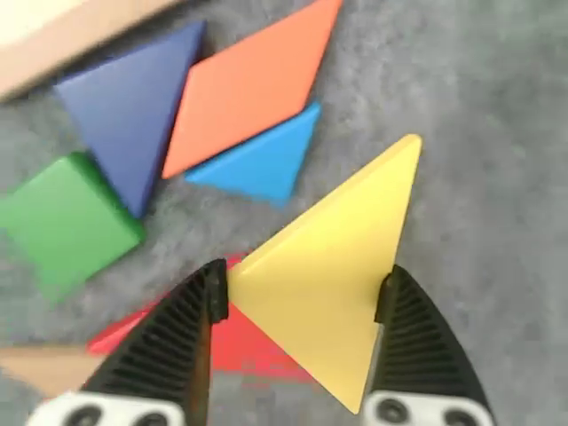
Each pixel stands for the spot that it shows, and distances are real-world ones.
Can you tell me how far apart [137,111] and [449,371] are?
10.7cm

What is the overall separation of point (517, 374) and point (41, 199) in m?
0.211

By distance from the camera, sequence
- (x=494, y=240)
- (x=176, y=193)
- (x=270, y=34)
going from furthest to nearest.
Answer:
(x=494, y=240), (x=176, y=193), (x=270, y=34)

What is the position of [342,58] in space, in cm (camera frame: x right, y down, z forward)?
(1.6, -4.9, 12.6)

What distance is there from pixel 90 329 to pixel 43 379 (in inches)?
0.97

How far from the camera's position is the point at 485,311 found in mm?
173

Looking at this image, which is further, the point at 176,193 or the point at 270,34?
the point at 176,193

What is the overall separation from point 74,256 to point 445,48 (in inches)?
5.42

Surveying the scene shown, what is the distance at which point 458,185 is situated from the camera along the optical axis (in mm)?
149

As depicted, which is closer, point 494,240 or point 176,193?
point 176,193

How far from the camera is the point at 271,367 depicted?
0.538 ft

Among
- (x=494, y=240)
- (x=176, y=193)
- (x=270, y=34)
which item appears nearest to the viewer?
(x=270, y=34)

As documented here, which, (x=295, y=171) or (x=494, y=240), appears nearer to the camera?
(x=295, y=171)

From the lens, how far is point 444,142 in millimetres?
141

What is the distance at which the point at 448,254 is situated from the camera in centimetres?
16.0

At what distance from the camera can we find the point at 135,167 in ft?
0.411

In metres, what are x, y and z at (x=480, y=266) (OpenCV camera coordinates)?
(0.077, 0.022, 0.164)

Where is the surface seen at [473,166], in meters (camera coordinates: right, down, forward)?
(0.066, -0.017, 0.146)

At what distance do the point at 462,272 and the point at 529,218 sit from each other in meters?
0.033

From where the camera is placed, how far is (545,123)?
143 mm

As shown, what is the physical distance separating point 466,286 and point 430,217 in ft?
0.123

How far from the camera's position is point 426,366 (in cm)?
8.9

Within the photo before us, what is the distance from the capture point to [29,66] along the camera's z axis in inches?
4.36
